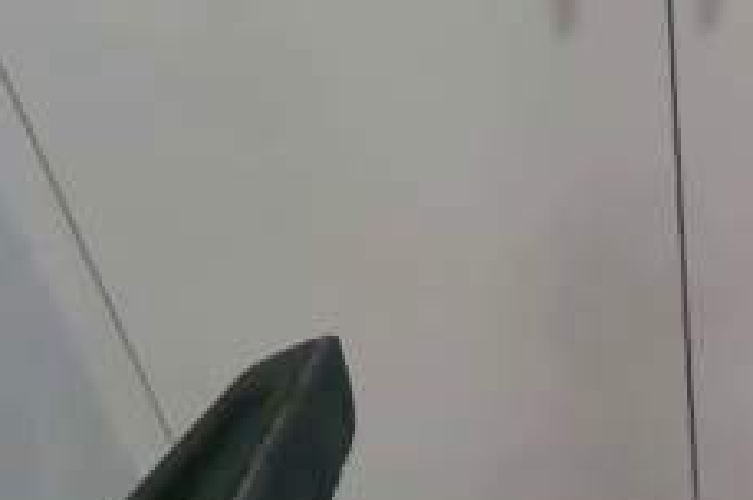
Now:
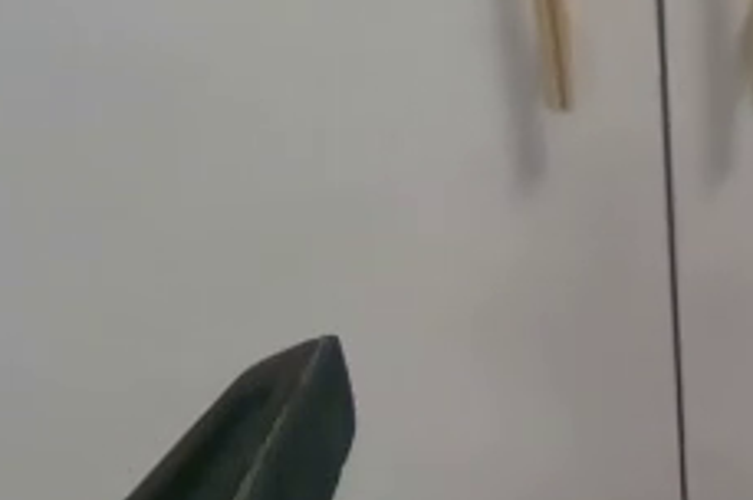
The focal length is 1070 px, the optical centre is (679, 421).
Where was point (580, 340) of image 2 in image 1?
[603, 161]
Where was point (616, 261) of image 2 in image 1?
[631, 93]
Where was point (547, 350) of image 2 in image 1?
[577, 170]
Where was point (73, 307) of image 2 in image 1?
[214, 135]
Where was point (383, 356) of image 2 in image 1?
[450, 177]
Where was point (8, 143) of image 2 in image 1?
out of view
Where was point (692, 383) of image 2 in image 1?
[690, 199]
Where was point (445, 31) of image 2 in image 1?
out of view
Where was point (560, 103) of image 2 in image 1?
out of view
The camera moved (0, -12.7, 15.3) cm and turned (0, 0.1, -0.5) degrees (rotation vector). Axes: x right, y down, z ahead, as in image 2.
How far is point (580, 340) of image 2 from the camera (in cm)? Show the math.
Same point in image 1: (603, 161)
Lens distortion: small
With the camera's turn undone = (603, 161) rotated by (0, -0.1, 0.5) degrees = (603, 160)
Disparity in y = 160 - 340 = -180 px
Pixels from centre = 160 - 421 = -261 px
Depth = (focal length * move down - pixels from centre * move ahead) / disparity = (1070 * (-12.7) - (-261) * 15.3) / (-180) = (-13589 - (-3993.3)) / (-180) = -9595.7 / (-180) = 53.3 cm
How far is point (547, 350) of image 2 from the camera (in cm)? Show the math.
Same point in image 1: (577, 170)
Lens distortion: small
With the camera's turn undone = (577, 170) rotated by (0, -0.1, 0.5) degrees = (577, 169)
Disparity in y = 169 - 350 = -181 px
Pixels from centre = 169 - 421 = -252 px
Depth = (focal length * move down - pixels from centre * move ahead) / disparity = (1070 * (-12.7) - (-252) * 15.3) / (-181) = (-13589 - (-3855.6)) / (-181) = -9733.4 / (-181) = 53.8 cm
